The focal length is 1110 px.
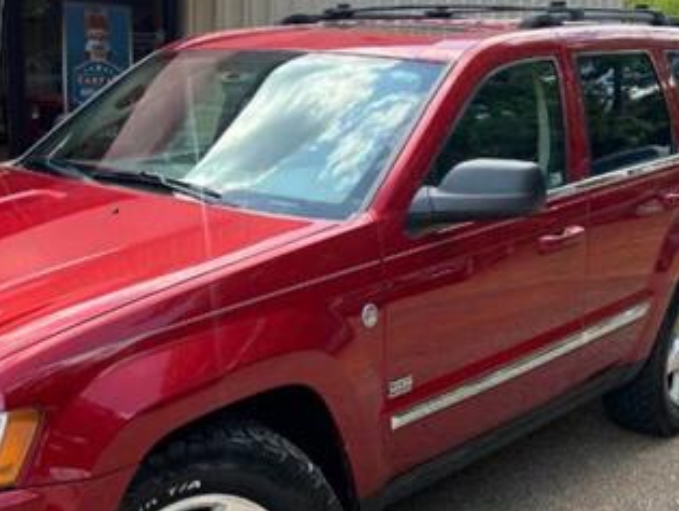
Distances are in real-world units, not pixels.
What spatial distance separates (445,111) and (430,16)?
144 centimetres

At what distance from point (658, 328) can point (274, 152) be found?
2.13m

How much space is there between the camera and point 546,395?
4.11 metres

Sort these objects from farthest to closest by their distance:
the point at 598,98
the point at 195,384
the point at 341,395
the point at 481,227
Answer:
1. the point at 598,98
2. the point at 481,227
3. the point at 341,395
4. the point at 195,384

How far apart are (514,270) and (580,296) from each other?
0.53 meters

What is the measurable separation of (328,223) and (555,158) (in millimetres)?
1243

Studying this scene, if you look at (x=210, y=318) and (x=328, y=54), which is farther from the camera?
(x=328, y=54)

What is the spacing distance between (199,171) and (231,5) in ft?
17.8

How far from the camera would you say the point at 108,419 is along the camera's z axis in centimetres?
238

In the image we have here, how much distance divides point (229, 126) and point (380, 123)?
21.3 inches

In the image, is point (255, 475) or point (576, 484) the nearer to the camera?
point (255, 475)

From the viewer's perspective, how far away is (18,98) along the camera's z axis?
7.45 m

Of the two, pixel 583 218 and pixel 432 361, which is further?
pixel 583 218

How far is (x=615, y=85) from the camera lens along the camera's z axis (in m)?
4.49

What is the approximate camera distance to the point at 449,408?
139 inches

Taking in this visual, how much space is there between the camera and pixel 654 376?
16.2 feet

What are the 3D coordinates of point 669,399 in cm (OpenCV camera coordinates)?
(147, 65, 506)

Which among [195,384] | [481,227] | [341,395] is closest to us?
[195,384]

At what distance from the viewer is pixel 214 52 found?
4240 millimetres

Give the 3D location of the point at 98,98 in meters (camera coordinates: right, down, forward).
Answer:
(-0.96, -0.62, 4.40)

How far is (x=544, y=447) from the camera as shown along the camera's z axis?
4991mm

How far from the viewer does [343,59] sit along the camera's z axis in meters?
3.82

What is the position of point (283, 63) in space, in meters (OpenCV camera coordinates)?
(-0.20, -0.67, 3.91)
